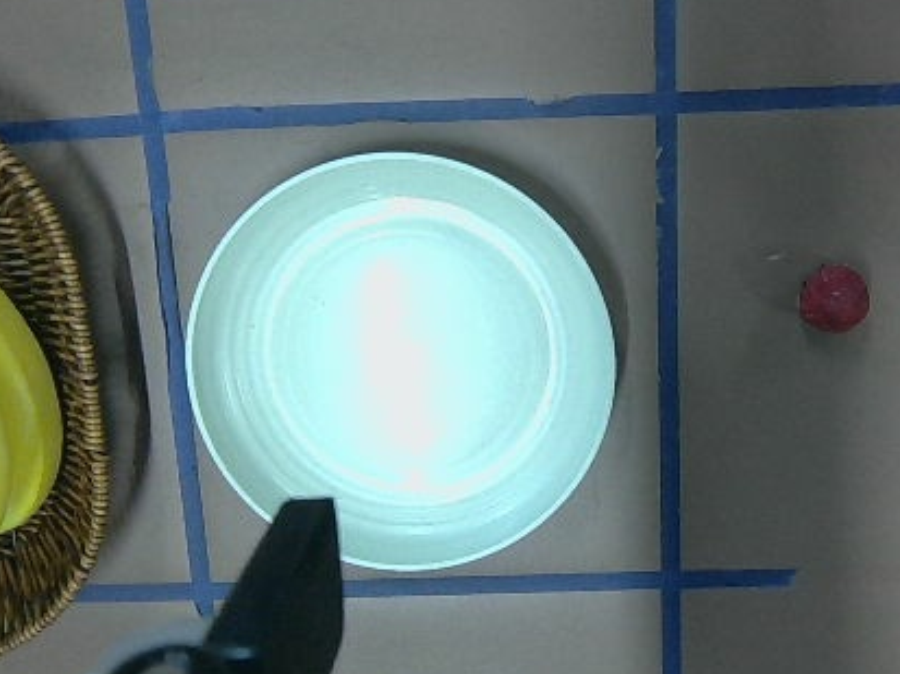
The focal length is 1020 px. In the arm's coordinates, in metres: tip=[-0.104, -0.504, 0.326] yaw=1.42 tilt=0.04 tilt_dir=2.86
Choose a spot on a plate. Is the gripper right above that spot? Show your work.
Plate: pixel (402, 358)
Going straight down, the gripper lands at: (606, 242)
Offset right in the picture ≈ -0.098 m
Offset up in the picture ≈ -0.053 m
Picture right, in the arm's axes = (cos(yaw), sin(yaw)) = (cos(1.42), sin(1.42)) = (0.150, 0.989)
Picture up, in the arm's axes = (-sin(yaw), cos(yaw)) = (-0.989, 0.150)
Move = offset right × picture right + offset up × picture up = -0.098 × (0.150, 0.989) + (-0.053) × (-0.989, 0.150) = (0.038, -0.105) m
Target = tip + move = (-0.104, -0.504) + (0.038, -0.105) = (-0.066, -0.609) m
Length of the move = √(0.038² + (-0.105)²) = 0.112 m
Lined up (within 0.02 m)? 0.112 ≥ 0.02, so no
